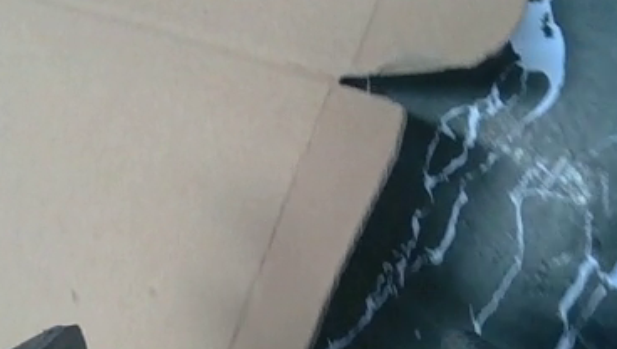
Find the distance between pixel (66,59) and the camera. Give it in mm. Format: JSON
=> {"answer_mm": 237}
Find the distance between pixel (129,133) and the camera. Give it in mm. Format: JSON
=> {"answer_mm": 221}
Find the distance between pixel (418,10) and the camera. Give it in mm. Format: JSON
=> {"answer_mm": 189}
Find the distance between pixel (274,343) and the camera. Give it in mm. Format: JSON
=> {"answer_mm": 190}
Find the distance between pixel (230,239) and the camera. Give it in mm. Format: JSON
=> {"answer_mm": 201}
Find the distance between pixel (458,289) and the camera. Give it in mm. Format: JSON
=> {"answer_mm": 214}
